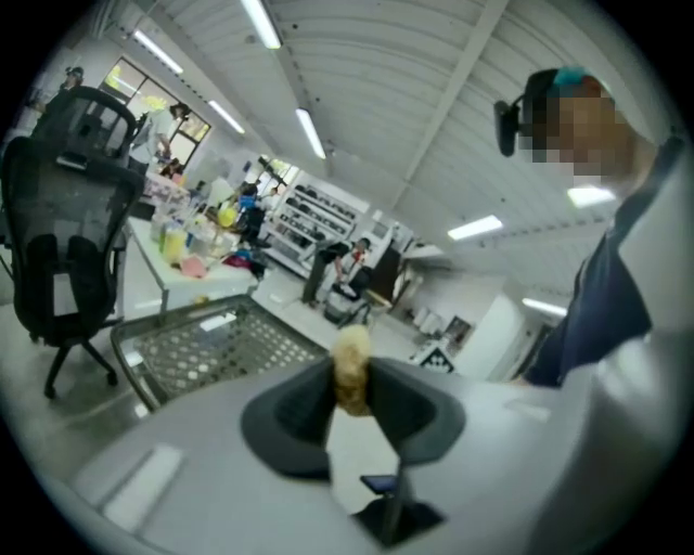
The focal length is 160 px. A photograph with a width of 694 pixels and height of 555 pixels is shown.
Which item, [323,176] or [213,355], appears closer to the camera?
[213,355]

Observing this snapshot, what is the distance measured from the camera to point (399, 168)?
228.3 centimetres

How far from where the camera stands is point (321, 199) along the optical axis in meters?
3.694

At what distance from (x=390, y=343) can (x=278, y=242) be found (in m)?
3.411

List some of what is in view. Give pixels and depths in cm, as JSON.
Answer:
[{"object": "yellow sponge", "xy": [352, 357], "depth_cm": 9.6}]

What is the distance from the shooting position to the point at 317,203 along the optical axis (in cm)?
367.6

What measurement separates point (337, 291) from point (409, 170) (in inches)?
90.65

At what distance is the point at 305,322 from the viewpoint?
210.9cm

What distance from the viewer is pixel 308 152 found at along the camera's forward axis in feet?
10.307

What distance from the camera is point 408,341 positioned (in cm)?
366.2

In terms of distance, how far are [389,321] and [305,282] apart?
232.3cm

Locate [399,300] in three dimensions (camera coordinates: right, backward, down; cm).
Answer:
(177.0, -554.9, 80.1)

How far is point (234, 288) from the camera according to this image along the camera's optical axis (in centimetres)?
66.3

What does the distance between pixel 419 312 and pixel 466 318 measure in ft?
5.199

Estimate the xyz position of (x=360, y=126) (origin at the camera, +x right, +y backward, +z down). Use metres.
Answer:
(0.163, -1.808, -2.142)

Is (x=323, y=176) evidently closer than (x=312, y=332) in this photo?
No

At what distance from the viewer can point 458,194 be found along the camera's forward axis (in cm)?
199.8

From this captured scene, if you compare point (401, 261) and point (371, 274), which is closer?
point (371, 274)
